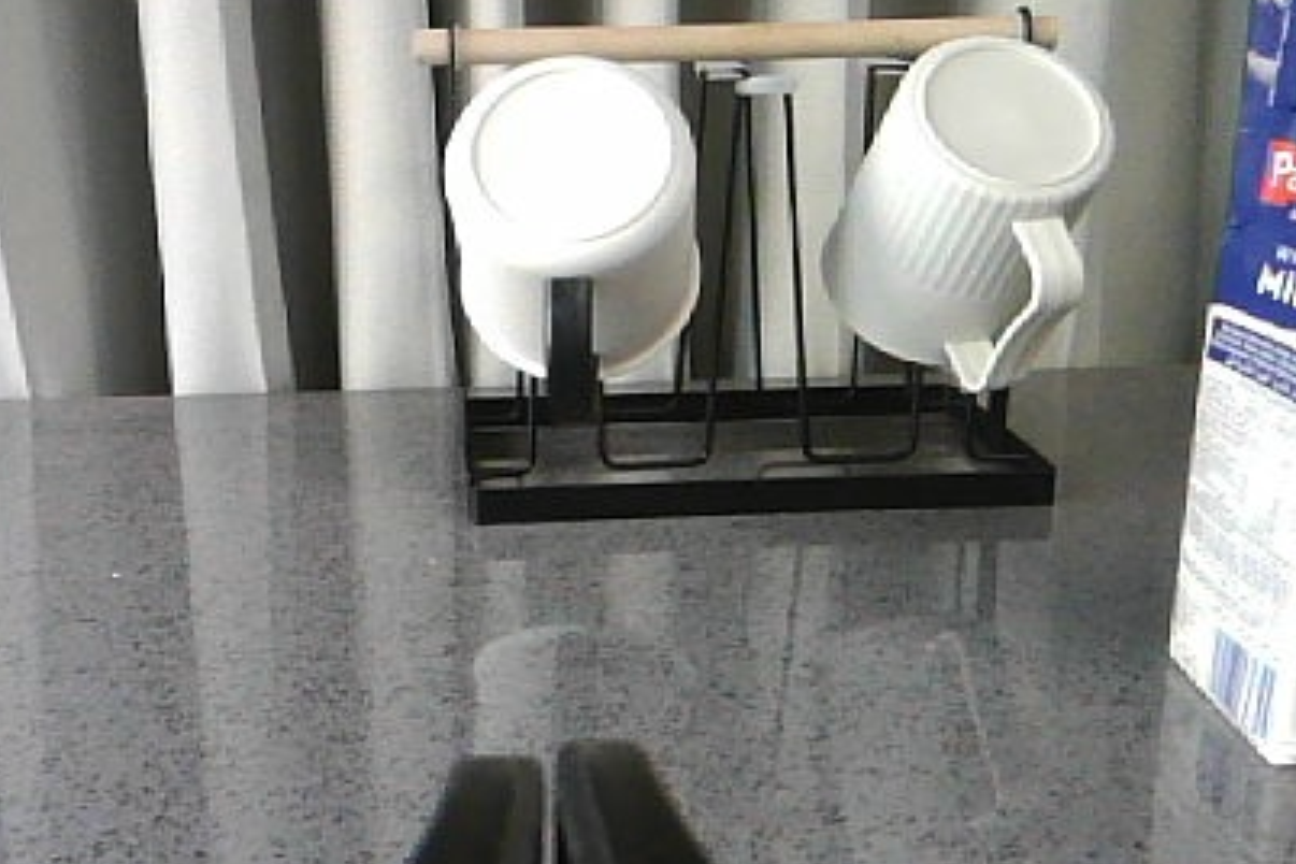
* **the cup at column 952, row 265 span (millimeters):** 117
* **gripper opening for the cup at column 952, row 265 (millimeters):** 81
